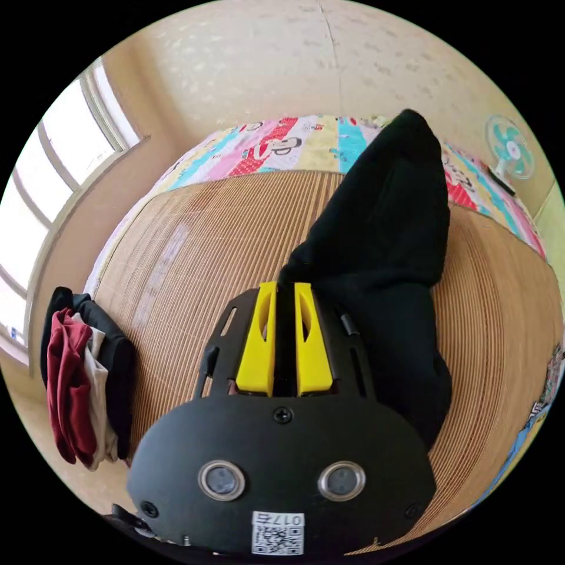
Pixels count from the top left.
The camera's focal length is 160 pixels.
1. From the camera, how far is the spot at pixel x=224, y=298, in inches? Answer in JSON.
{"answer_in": 8.5}
